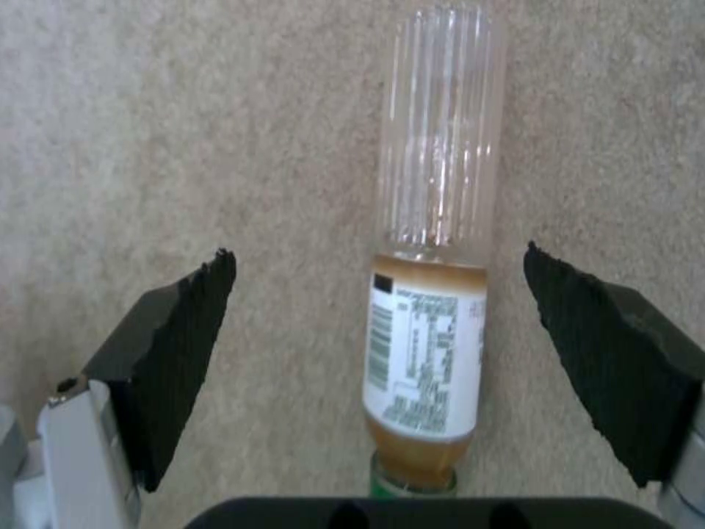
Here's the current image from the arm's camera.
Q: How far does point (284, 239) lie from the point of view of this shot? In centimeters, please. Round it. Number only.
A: 22
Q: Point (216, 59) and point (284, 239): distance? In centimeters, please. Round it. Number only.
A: 10
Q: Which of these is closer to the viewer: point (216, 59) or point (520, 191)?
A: point (520, 191)
